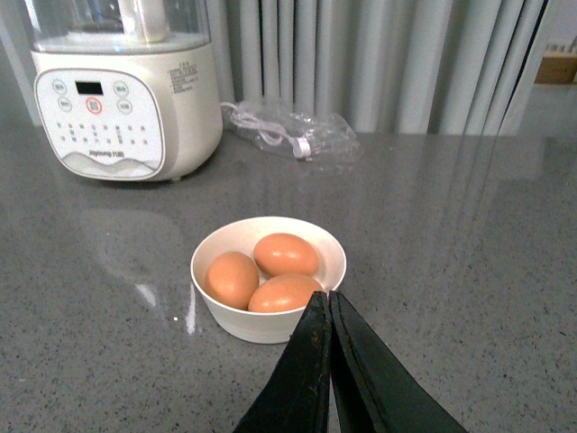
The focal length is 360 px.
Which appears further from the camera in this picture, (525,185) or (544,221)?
(525,185)

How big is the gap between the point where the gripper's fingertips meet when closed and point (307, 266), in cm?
19.4

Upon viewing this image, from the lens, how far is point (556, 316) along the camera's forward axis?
0.29m

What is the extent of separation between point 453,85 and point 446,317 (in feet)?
1.70

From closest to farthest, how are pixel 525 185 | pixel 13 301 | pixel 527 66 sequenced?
pixel 13 301, pixel 525 185, pixel 527 66

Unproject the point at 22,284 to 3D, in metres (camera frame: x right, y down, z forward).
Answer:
(-0.239, 0.057, 0.317)

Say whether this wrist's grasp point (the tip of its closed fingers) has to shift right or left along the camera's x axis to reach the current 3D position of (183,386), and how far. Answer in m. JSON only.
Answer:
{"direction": "left", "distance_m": 0.077}

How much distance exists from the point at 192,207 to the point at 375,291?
0.797ft

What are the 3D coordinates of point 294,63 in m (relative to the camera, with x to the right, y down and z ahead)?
(0.008, -0.278, 0.631)

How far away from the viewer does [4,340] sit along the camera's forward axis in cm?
26.4

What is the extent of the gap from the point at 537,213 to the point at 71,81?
1.835 feet

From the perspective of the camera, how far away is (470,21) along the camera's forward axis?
1.940ft

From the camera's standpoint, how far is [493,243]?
1.229 feet

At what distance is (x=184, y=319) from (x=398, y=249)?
21.6 cm

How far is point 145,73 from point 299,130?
0.799 ft

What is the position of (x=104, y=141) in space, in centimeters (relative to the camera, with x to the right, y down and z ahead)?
(-22.0, -9.5, 42.4)

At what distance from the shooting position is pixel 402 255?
35.6 centimetres

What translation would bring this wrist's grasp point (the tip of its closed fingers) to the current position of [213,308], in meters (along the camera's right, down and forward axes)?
(-0.060, 0.037, 0.145)

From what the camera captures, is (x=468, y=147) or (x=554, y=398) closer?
(x=554, y=398)

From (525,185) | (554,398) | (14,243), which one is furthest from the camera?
(525,185)

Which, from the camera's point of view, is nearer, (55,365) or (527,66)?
(55,365)

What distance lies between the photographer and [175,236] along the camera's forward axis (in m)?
0.38

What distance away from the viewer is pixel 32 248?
36.4cm

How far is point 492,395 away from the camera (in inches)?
9.04

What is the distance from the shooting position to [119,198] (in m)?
0.45

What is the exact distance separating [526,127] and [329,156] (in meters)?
0.41

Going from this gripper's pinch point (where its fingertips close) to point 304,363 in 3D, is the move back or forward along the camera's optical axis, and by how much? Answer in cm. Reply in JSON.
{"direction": "back", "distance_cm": 3.0}
